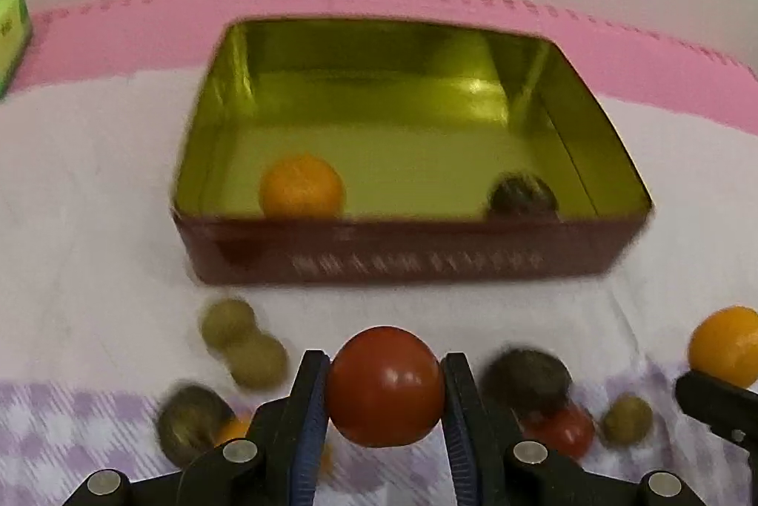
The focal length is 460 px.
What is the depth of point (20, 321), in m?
0.182
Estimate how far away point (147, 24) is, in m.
0.347
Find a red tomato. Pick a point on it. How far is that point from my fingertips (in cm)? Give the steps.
Where the fingertips would meet: at (381, 367), depth ≈ 13.1 cm
Red tomato: at (384, 385), depth ≈ 10.2 cm
Ahead = object depth − fingertip depth = 10.2 − 13.1 = -2.9 cm
Right of the fingertips ≈ 0.1 cm
Down from the fingertips ≈ -0.3 cm
Distance = √(ahead² + right² + down²) = √((-2.9)² + 0.1² + (-0.3)²) = 2.9 cm
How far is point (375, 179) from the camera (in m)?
0.264
